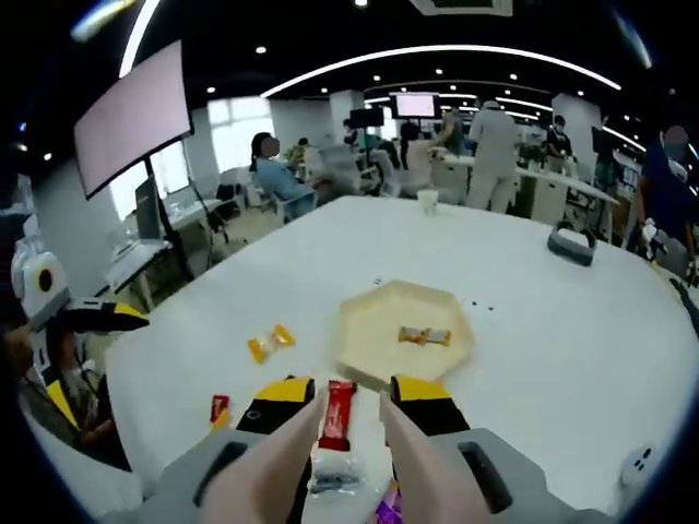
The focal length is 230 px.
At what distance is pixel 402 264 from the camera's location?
0.517 m

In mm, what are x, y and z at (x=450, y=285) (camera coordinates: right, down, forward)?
(193, 30, 434)

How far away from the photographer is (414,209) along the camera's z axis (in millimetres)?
847

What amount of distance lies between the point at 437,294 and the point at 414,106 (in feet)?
8.992

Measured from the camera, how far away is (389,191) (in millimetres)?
2217

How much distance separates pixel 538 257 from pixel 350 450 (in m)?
0.620

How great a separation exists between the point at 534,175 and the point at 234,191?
10.531 ft

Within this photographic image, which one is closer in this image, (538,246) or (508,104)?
(538,246)

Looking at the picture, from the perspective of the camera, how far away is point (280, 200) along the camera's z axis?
1764mm

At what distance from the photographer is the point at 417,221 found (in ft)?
2.424

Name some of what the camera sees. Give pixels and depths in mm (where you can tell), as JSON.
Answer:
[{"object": "yellow packet", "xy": [270, 344], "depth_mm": 336}, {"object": "paper cup", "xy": [427, 202], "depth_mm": 756}, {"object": "dark box", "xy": [572, 242]}, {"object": "cream hexagonal tray", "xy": [371, 348], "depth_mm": 327}, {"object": "red bar", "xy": [338, 414], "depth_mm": 234}]

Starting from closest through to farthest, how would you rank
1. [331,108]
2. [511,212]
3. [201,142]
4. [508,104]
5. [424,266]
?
[424,266], [511,212], [201,142], [508,104], [331,108]

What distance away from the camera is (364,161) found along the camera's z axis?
3581 millimetres

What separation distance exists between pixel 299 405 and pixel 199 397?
0.319m

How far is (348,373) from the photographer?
11.71 inches

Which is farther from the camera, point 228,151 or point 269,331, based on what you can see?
point 228,151

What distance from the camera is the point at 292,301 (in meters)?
0.448

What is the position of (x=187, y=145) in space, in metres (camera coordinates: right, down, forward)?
(-3.300, -2.480, 3.198)
